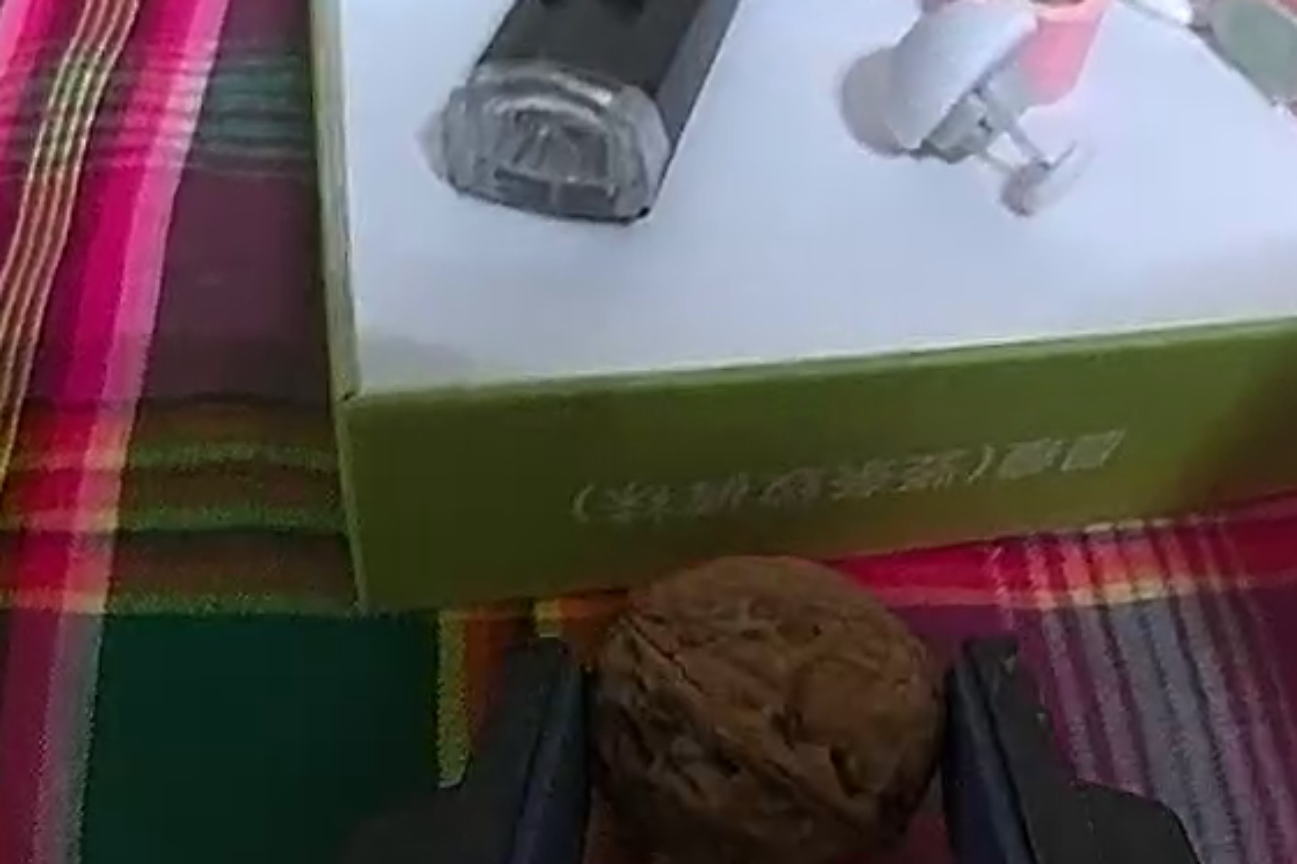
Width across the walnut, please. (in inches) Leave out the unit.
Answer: 1.2
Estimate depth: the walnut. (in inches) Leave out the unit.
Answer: 4.2
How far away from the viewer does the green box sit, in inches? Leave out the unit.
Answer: 5.8
